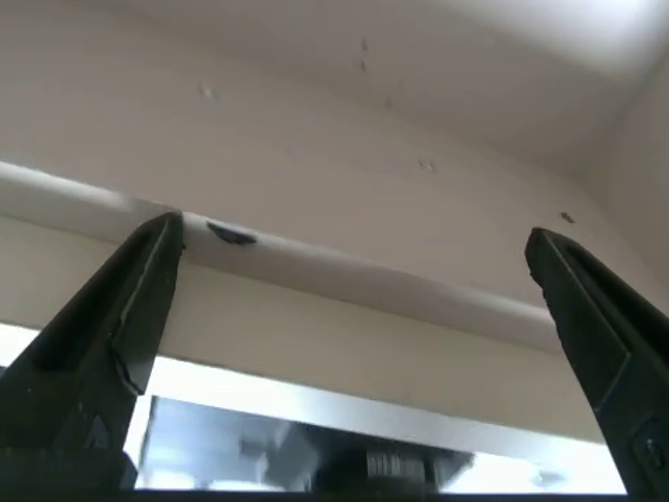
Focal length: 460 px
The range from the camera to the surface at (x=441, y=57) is 222 millimeters.
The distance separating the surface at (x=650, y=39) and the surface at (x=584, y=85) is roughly 31 millimeters.
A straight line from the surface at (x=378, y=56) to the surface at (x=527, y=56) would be 73 millimeters long.
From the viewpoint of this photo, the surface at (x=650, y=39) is 215 millimeters away.
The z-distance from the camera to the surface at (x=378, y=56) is 221 millimeters.
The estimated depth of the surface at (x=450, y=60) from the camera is 223 millimeters.
